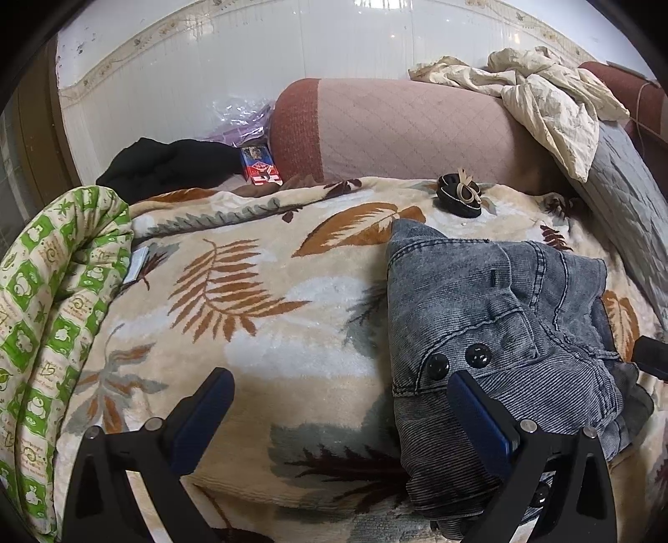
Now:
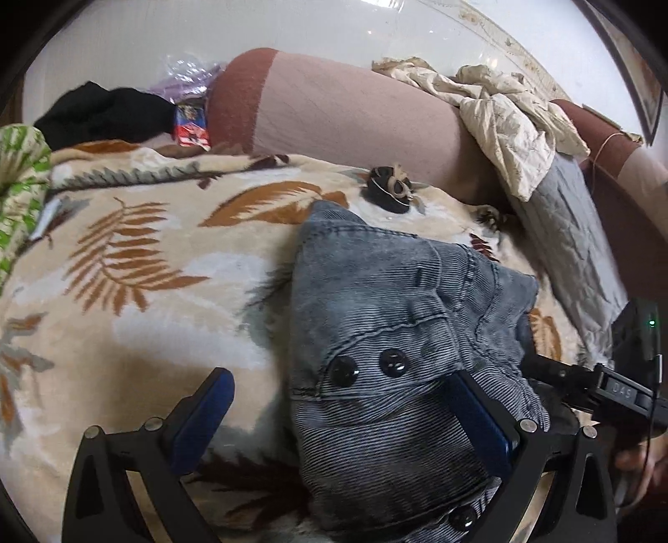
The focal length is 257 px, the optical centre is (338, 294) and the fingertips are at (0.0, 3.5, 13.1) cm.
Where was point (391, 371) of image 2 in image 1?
[476, 362]
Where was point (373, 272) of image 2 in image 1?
[454, 279]
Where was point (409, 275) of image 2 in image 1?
[485, 277]
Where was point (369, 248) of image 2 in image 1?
[448, 259]
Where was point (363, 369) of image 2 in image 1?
[453, 363]
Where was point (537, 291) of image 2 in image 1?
[607, 274]
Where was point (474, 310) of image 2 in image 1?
[550, 302]
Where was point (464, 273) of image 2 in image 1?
[534, 268]
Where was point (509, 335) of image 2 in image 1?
[585, 321]
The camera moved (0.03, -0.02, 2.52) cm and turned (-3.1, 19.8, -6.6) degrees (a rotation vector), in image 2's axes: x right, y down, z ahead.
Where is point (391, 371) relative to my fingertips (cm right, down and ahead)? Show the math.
In image 1: (476, 362)
Lens distortion: too large to triangulate
Estimated depth ≈ 11.2 cm
Right of the camera ≈ 2.5 cm
Down from the camera ≈ 3.5 cm
From the fingertips = (right, down, depth) - fingertips = (2.5, 3.5, 11.2) - (0.0, 3.5, 13.1) = (2.5, 0.0, -1.9) cm
Between the fingers? maybe
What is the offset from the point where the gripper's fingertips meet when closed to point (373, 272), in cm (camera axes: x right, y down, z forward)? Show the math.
In image 1: (454, 279)
Lens distortion: too large to triangulate
Estimated depth ≈ 14.1 cm
Right of the camera = (x - centre x) × depth / focal length = (373 - 338) × 14.1 / 257 = 1.9 cm
Down from the camera = (y - centre y) × depth / focal length = (272 - 294) × 14.1 / 257 = -1.2 cm
From the fingertips = (right, down, depth) - fingertips = (1.9, -1.2, 14.1) - (0.0, 3.5, 13.1) = (1.9, -4.7, 1.0) cm
Between the fingers? no
